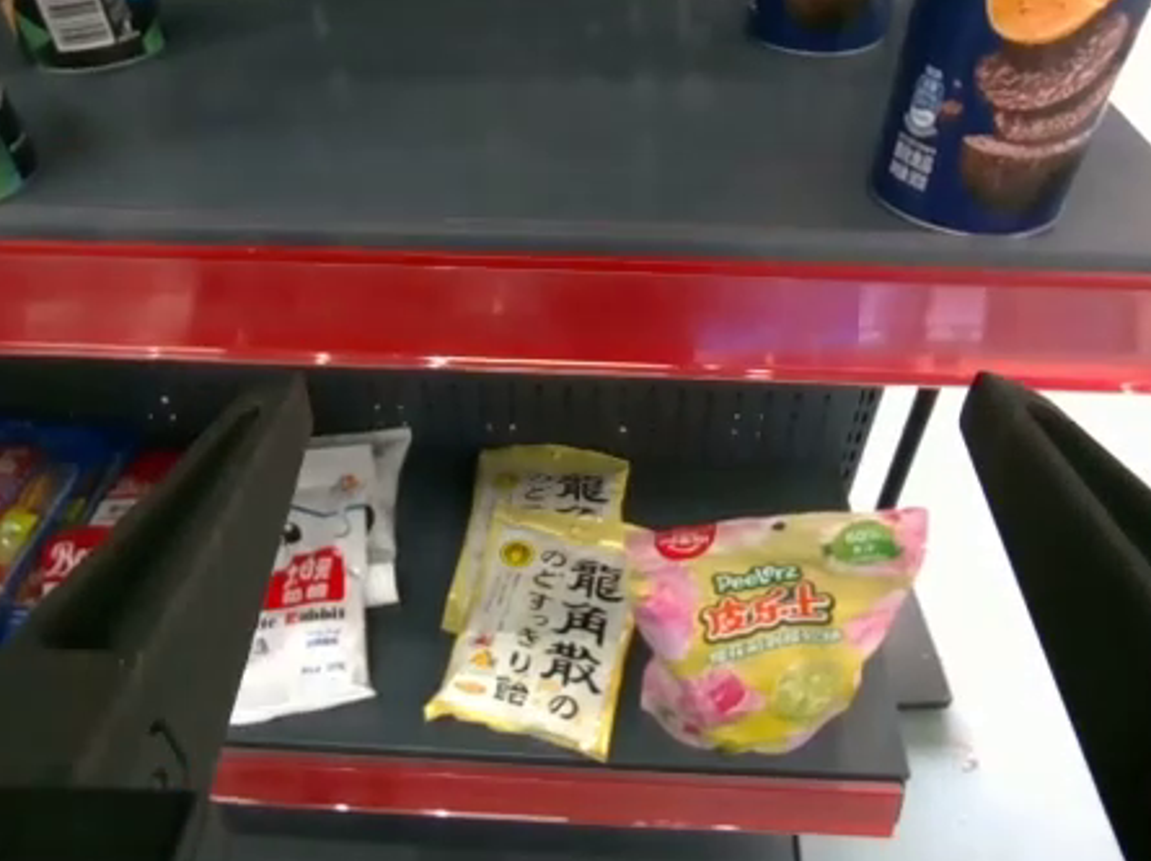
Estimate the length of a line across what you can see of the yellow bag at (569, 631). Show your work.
Real size ≈ 11.9 cm
Edges: (472, 609), (626, 645)
Size in the image = √((626 − 472)² + (645 − 609)²) = 158 px
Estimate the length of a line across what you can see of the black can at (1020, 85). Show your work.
Real size ≈ 6.4 cm
Edges: (909, 36), (1100, 121)
Size in the image = √((1100 − 909)² + (121 − 36)²) = 209 px
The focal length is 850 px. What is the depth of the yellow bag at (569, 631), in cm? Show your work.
Depth = focal length × real size / size in the image = 850 × 11.9 / 158 = 64.0 cm
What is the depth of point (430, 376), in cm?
75.1
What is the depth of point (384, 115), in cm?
35.8
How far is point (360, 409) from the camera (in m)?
0.782
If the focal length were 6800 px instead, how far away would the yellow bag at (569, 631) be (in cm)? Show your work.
Depth = focal length × real size / size in the image = 6800 × 11.9 / 158 = 512.2 cm
